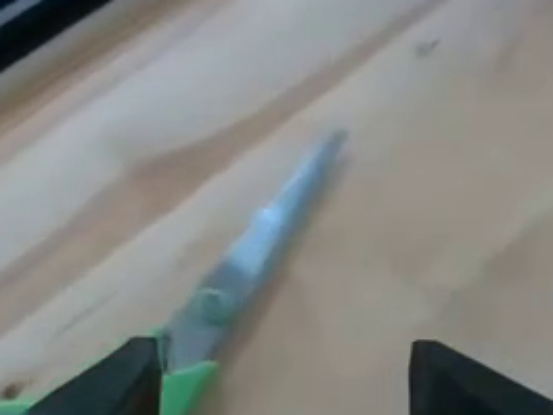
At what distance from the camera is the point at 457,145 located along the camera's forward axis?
260mm

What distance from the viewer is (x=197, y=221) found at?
9.63 inches

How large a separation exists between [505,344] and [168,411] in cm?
11.0

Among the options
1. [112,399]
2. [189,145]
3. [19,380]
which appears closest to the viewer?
[112,399]

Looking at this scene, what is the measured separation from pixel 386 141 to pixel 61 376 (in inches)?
5.68

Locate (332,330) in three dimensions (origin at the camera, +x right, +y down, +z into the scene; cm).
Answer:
(1.8, 4.1, 22.4)

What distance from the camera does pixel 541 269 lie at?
235mm

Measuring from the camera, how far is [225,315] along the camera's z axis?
0.740ft

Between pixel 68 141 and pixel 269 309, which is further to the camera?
pixel 68 141

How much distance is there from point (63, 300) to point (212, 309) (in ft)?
0.17

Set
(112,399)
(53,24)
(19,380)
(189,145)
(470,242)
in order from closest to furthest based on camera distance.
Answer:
(112,399), (19,380), (470,242), (189,145), (53,24)

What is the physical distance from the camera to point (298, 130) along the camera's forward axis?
0.865 ft

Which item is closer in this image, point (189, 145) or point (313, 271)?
point (313, 271)

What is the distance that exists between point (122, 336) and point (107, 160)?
0.234ft

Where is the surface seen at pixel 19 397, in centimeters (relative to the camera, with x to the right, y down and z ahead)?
(-8.4, 6.2, 21.3)

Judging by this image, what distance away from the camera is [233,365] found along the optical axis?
8.58 inches

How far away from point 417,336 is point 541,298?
44 millimetres

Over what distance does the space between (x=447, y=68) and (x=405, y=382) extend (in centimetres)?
13.0

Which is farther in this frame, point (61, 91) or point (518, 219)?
point (61, 91)

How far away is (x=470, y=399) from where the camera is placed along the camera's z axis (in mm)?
84

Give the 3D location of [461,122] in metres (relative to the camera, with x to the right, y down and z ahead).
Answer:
(0.070, -0.032, 0.265)

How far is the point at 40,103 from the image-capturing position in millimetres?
271

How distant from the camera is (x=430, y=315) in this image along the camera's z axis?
0.743 feet
